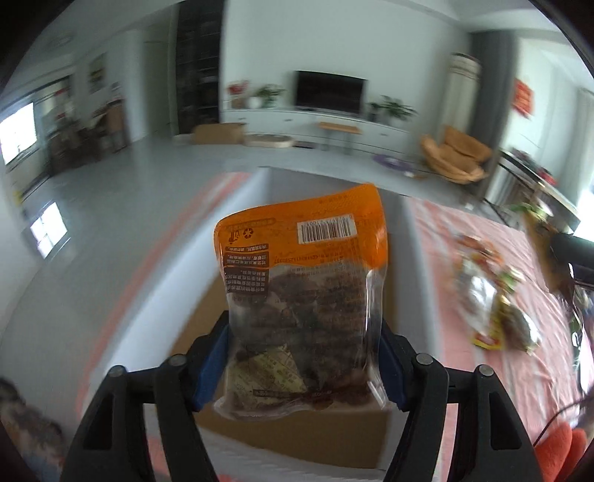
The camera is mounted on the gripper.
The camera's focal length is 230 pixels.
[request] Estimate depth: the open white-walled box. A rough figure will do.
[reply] 36cm
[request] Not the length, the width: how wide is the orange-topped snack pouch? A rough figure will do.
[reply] 7cm
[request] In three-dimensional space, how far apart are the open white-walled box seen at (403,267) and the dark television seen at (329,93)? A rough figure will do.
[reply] 280cm
